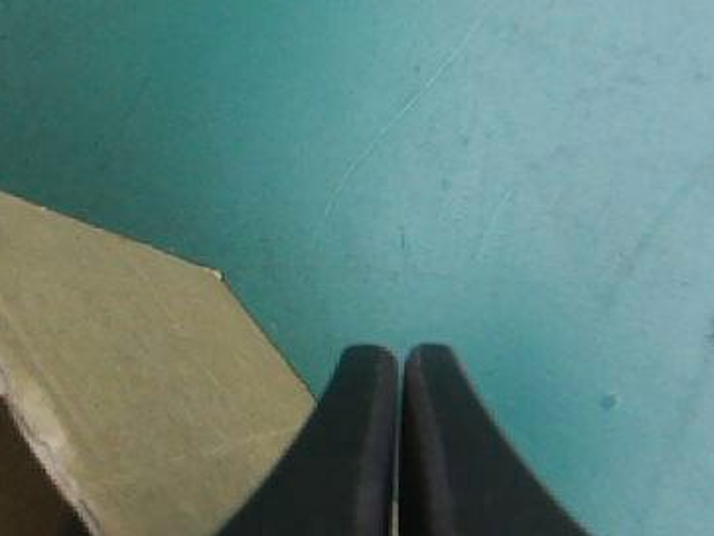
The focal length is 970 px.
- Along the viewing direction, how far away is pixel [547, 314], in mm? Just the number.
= 292
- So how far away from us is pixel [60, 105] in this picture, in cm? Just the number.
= 32.0
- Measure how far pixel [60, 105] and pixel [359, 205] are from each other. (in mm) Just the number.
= 105
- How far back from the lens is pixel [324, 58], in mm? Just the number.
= 308
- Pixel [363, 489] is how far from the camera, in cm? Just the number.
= 8.8
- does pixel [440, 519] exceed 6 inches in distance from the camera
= No.
